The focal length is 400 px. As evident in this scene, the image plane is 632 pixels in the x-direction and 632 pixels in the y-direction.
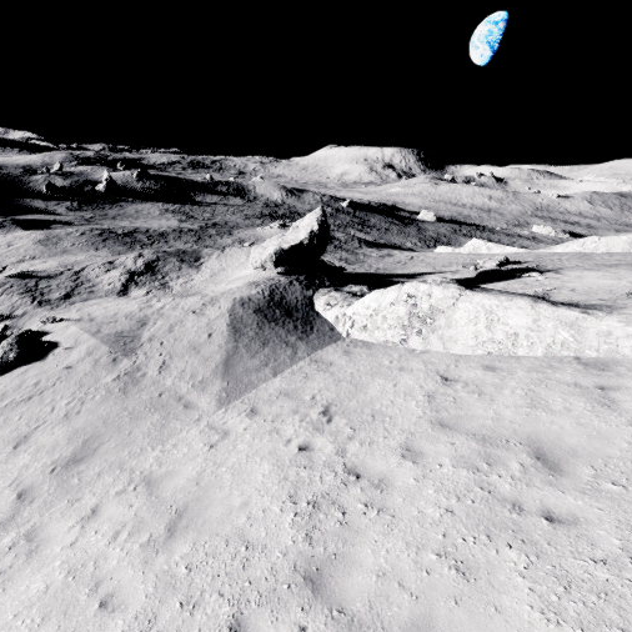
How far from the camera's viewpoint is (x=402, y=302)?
41.1ft

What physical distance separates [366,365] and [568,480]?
624cm

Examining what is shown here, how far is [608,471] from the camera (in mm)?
5850

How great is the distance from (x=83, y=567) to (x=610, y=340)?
11685mm

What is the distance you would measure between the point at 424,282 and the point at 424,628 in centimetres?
989

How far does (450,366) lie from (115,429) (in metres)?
8.81

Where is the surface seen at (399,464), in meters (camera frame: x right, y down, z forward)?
(1.42, 2.59, 6.89)

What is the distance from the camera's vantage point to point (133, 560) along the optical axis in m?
5.64

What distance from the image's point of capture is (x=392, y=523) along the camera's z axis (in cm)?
556

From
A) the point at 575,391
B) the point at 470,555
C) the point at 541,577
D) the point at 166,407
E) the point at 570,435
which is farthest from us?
the point at 166,407

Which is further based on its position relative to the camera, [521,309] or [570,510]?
[521,309]

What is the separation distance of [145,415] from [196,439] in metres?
2.05

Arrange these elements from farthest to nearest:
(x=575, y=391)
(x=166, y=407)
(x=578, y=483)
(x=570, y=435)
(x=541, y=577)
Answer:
(x=166, y=407) → (x=575, y=391) → (x=570, y=435) → (x=578, y=483) → (x=541, y=577)

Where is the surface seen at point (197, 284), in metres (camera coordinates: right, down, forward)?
(-6.82, -1.76, 22.63)

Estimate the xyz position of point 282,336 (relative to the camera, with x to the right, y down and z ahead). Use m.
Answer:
(-1.19, 0.76, 13.85)

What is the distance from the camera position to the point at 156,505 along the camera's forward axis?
6.87m

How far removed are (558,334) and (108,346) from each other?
45.6ft

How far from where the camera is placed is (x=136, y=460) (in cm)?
862

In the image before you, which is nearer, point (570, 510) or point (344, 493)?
point (570, 510)

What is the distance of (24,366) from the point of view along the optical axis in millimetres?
12871

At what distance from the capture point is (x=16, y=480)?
804 centimetres

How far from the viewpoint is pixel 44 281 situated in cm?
2242

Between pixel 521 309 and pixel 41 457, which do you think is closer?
pixel 41 457
